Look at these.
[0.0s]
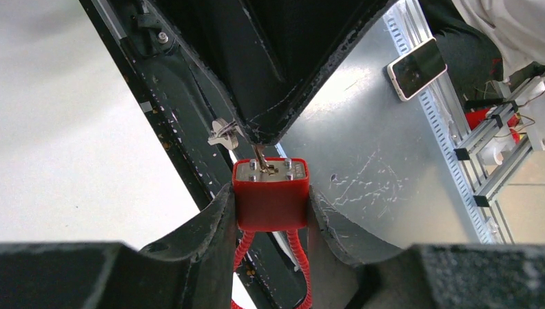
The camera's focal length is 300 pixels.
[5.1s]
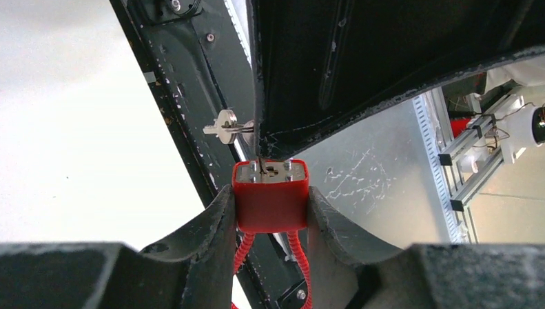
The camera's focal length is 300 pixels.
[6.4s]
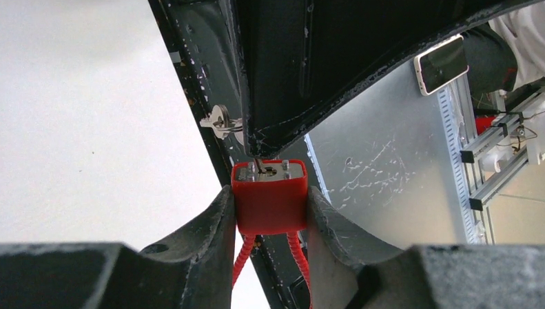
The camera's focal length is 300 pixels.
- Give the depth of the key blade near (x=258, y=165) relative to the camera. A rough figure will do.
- 13 cm
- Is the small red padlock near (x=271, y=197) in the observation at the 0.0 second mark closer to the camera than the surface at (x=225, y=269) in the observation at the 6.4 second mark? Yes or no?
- no
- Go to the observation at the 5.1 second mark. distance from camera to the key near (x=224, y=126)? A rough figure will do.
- 13 cm
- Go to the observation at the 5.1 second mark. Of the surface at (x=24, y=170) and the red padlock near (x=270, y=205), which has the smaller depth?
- the red padlock near (x=270, y=205)
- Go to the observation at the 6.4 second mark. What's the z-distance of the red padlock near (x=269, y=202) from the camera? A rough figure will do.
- 13 cm
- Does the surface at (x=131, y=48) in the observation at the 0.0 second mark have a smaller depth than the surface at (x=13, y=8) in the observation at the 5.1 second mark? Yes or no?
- no
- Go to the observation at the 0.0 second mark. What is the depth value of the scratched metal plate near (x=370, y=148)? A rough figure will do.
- 54 cm
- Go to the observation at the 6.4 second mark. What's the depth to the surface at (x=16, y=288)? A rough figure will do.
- 3 cm
